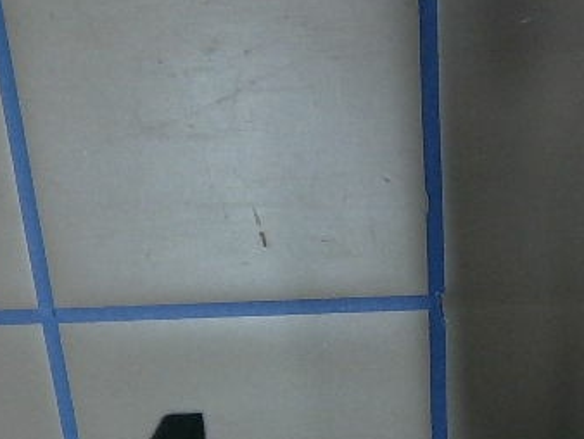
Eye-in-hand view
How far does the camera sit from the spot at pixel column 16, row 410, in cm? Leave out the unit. 54.1
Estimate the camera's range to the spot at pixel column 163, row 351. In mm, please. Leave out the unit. 515
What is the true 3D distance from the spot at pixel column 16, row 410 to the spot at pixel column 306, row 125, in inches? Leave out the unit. 10.6
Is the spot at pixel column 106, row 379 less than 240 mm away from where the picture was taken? no
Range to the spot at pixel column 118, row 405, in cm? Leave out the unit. 53.1
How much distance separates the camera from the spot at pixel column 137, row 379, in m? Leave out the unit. 0.523
